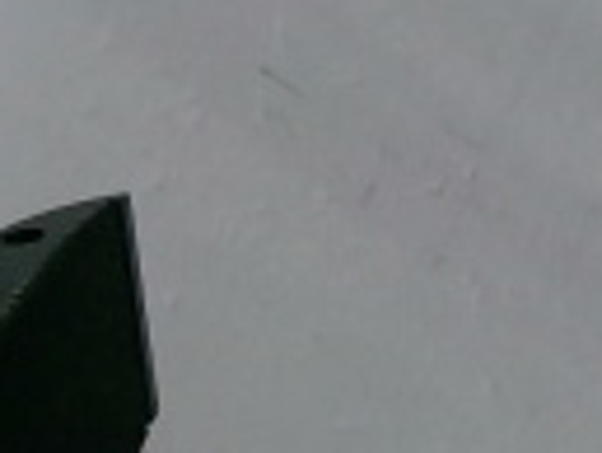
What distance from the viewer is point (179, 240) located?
0.963ft

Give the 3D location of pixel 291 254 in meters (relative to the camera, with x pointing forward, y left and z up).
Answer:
(0.291, 0.001, -0.008)

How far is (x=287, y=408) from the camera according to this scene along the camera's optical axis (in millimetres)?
288

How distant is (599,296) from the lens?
283 millimetres

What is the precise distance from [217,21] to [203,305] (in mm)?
81

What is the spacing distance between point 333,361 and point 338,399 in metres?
0.011

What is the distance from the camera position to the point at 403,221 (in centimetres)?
28.9

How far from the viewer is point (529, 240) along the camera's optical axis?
0.286 metres

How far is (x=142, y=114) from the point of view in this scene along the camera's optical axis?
0.975 feet

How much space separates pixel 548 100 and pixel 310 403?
0.362 ft

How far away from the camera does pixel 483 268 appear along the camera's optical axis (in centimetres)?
28.6

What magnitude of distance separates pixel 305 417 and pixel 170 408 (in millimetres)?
38

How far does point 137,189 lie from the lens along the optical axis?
296 mm

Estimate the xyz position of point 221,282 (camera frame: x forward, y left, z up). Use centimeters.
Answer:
(29.2, 2.1, -1.6)

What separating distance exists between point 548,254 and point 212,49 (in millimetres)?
112

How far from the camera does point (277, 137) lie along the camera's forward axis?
11.55 inches

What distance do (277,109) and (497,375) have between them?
0.322ft

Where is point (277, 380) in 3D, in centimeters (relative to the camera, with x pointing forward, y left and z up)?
(28.9, 0.5, -4.3)
